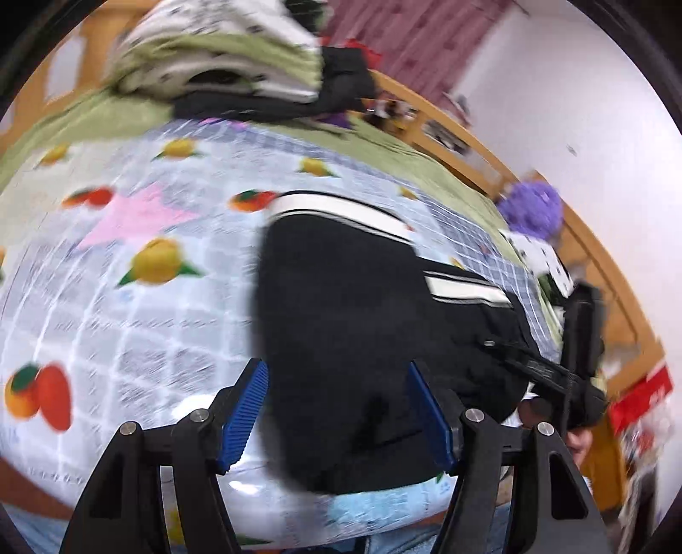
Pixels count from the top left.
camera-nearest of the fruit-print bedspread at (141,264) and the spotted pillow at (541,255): fruit-print bedspread
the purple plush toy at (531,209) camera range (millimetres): 1031
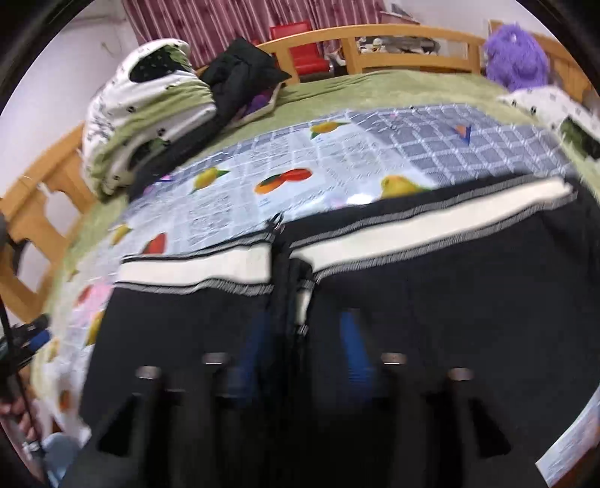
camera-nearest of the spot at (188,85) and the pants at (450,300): pants at (450,300)
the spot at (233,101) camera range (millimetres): 533
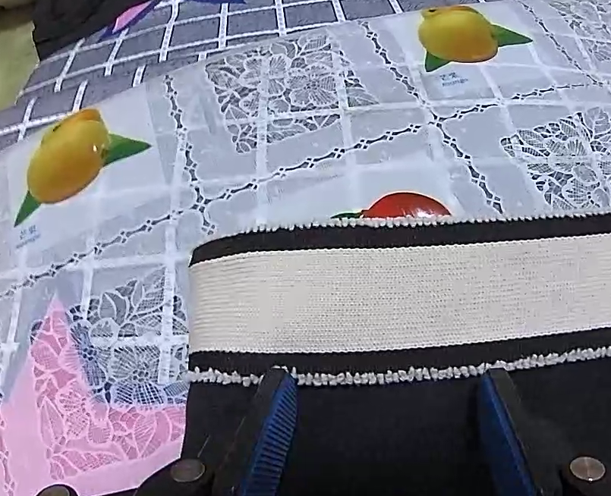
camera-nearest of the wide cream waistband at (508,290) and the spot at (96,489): wide cream waistband at (508,290)
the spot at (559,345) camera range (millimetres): 108
